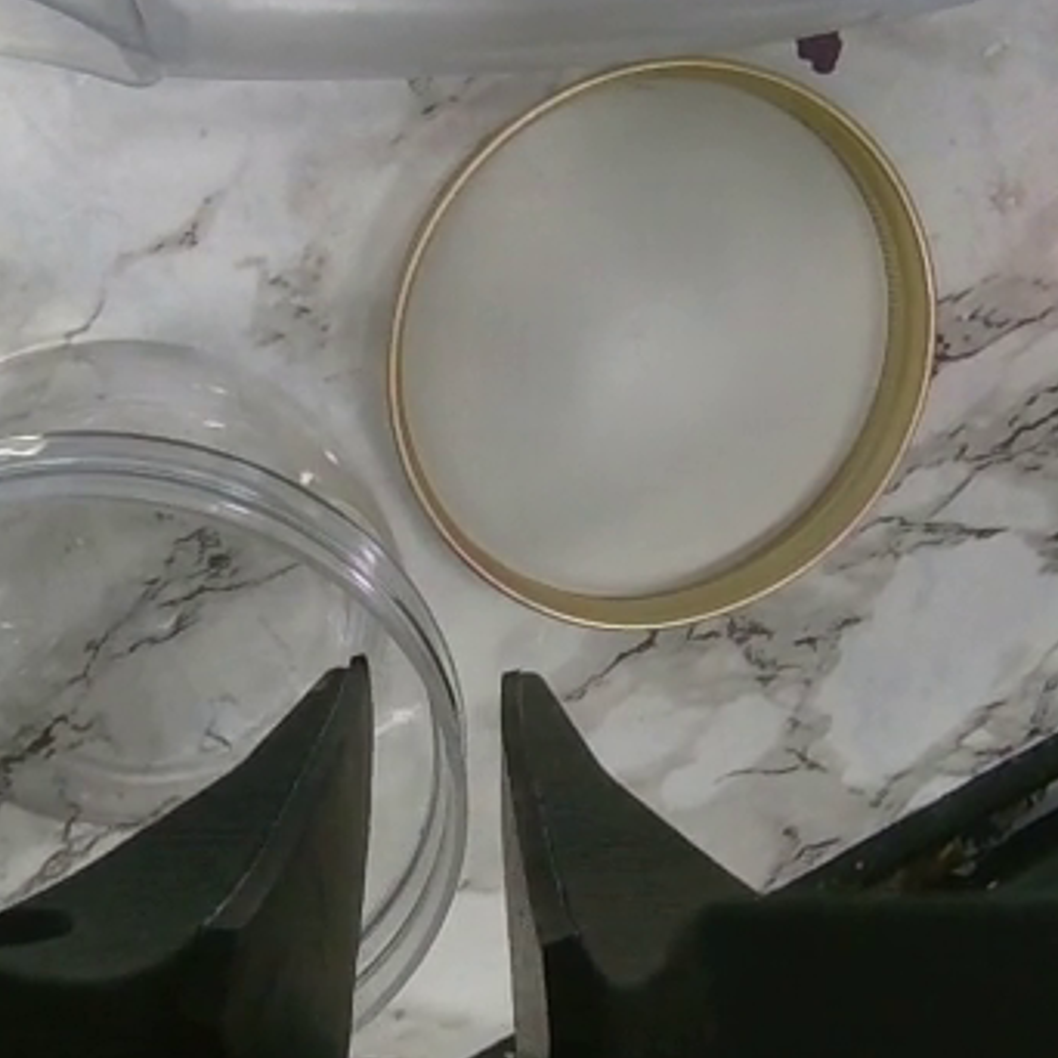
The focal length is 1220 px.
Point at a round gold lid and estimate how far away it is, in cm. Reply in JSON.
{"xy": [666, 344], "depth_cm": 19.0}
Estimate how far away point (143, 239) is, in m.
0.169
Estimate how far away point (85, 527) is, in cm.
18.0
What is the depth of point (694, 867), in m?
0.086
